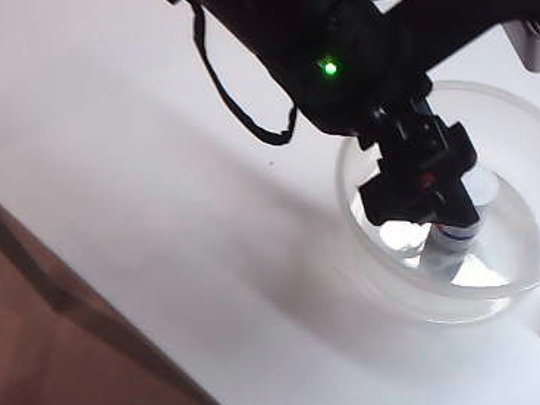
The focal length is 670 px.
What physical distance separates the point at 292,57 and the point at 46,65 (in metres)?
0.336

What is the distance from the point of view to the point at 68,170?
0.510m

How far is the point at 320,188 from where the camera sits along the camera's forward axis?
491 mm

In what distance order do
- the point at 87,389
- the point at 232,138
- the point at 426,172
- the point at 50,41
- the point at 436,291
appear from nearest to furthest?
the point at 426,172 < the point at 436,291 < the point at 232,138 < the point at 50,41 < the point at 87,389

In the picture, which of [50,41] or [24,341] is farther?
[24,341]

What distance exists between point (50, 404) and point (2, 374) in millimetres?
111

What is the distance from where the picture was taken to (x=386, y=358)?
16.64 inches

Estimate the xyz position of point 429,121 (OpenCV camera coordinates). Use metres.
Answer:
(0.075, -0.038, 0.311)

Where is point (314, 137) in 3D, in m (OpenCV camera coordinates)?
(0.035, -0.050, 0.515)

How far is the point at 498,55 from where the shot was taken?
54.9cm

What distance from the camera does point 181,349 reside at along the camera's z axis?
0.433 metres

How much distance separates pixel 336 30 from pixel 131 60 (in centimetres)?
31.5

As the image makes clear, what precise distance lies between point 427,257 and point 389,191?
15.5 cm

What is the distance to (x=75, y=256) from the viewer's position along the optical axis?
47.3 centimetres

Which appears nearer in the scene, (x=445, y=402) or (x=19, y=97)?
(x=445, y=402)

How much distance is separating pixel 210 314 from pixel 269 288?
43 mm

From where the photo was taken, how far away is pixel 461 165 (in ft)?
1.019

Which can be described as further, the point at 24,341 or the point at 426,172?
the point at 24,341

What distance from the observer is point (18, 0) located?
60.6 cm

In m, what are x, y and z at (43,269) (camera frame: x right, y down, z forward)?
(-0.395, 0.117, 1.200)

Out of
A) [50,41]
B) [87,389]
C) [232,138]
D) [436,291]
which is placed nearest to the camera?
[436,291]

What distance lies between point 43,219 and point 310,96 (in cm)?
26.2

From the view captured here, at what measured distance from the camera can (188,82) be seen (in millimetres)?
549
